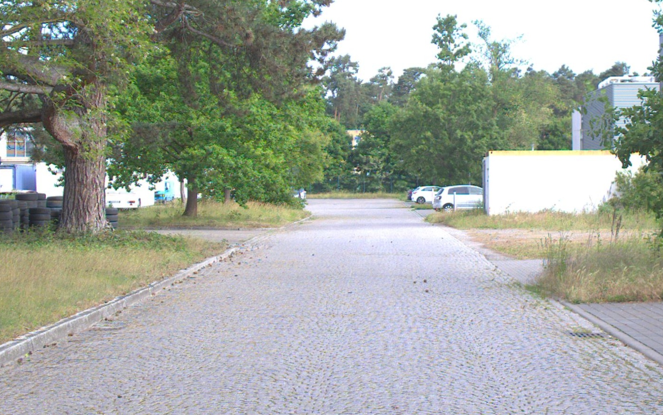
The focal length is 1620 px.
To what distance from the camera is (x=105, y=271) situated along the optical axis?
2413 centimetres

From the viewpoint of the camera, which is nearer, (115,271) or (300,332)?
(300,332)

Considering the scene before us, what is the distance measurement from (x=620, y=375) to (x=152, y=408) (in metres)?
4.38

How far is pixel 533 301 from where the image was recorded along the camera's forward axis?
2281 cm

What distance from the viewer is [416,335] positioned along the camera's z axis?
17101 millimetres

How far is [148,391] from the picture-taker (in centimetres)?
1239

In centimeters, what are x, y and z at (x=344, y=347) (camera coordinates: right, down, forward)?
(13, 134, 1562)

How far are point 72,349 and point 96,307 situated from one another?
3467 millimetres

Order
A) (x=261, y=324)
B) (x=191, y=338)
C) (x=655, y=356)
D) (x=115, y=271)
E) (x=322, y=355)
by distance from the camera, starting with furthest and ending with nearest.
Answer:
1. (x=115, y=271)
2. (x=261, y=324)
3. (x=191, y=338)
4. (x=655, y=356)
5. (x=322, y=355)

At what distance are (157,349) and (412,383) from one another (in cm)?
376

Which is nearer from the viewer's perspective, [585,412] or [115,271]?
[585,412]

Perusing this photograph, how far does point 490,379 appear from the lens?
43.6ft

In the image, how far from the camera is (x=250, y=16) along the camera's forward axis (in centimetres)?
2864

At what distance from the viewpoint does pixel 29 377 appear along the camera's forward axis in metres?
13.9

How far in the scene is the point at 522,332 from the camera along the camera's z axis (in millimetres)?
17850

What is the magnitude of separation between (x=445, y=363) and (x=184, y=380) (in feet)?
8.31

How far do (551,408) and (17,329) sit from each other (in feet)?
21.6

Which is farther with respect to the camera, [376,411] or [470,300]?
[470,300]

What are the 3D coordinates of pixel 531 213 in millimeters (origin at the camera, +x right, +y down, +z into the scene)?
(7310, 214, 58982)

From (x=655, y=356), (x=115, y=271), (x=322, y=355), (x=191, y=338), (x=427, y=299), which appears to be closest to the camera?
(x=322, y=355)

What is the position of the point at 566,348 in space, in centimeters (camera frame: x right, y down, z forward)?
(232, 138, 1593)

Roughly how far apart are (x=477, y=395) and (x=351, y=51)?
96.0 feet

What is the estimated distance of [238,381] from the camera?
510 inches
